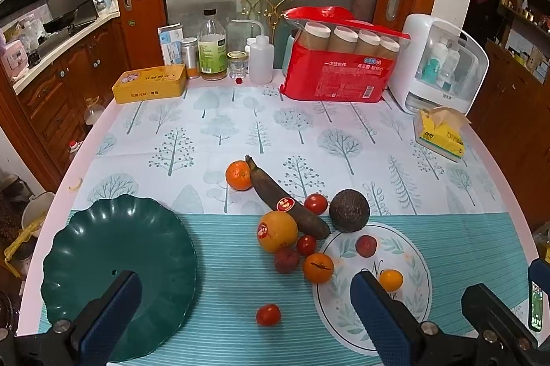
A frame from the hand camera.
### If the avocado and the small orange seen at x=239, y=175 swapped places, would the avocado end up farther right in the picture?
no

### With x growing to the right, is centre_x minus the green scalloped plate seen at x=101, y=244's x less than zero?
no

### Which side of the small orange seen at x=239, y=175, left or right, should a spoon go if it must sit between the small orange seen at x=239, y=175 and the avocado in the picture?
right

